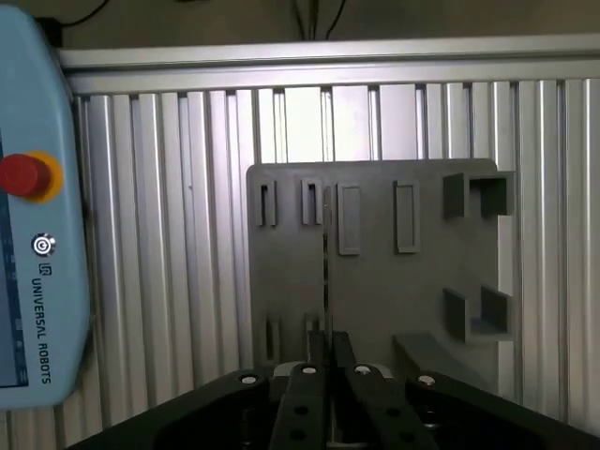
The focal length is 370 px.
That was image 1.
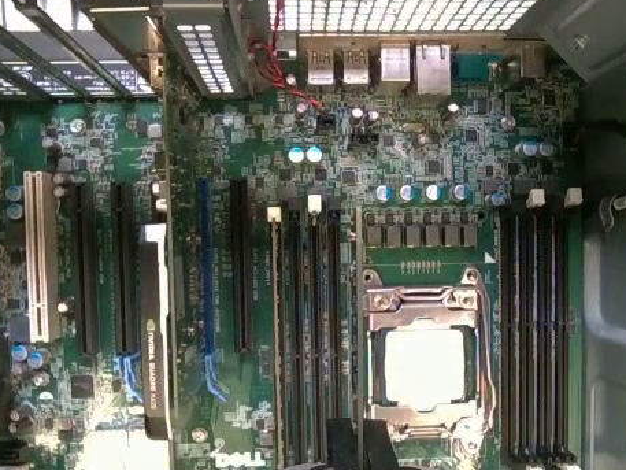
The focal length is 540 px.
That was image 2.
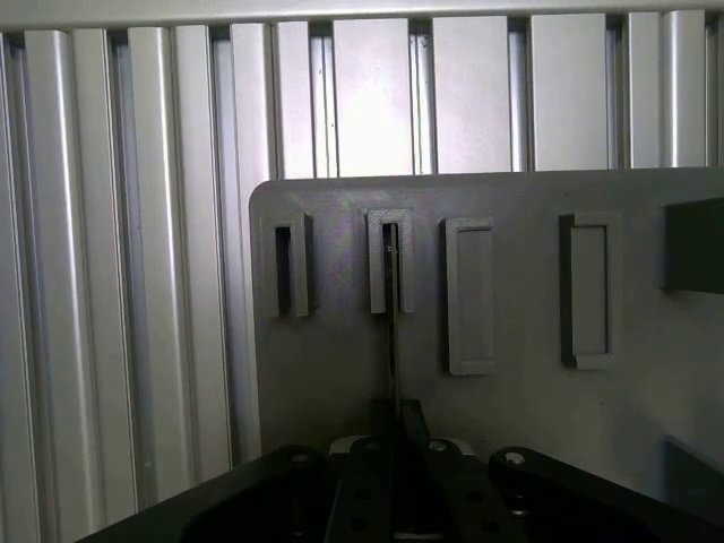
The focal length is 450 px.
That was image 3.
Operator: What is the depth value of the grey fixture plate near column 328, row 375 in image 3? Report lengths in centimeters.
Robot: Judging by eye, the grey fixture plate near column 328, row 375 in image 3 is 17.2 cm from the camera.
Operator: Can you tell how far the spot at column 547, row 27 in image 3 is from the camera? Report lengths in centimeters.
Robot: The estimated depth of the spot at column 547, row 27 in image 3 from the camera is 17.7 cm.
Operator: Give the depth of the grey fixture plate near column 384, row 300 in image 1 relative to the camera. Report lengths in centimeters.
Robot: The camera is separated from the grey fixture plate near column 384, row 300 in image 1 by 30.5 cm.
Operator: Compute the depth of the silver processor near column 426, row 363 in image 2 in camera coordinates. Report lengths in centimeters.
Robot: The distance between the camera and the silver processor near column 426, row 363 in image 2 comes out to 28.3 cm.
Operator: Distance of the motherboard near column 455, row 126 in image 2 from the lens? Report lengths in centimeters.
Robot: The range from the camera to the motherboard near column 455, row 126 in image 2 is 29.4 cm.
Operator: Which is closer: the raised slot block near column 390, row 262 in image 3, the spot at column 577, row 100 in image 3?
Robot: Between the raised slot block near column 390, row 262 in image 3 and the spot at column 577, row 100 in image 3, the one more in the foreground is the raised slot block near column 390, row 262 in image 3.
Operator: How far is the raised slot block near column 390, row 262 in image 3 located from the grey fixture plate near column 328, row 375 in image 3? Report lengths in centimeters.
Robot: A string stretched from the raised slot block near column 390, row 262 in image 3 to the grey fixture plate near column 328, row 375 in image 3 would measure 5.2 cm.
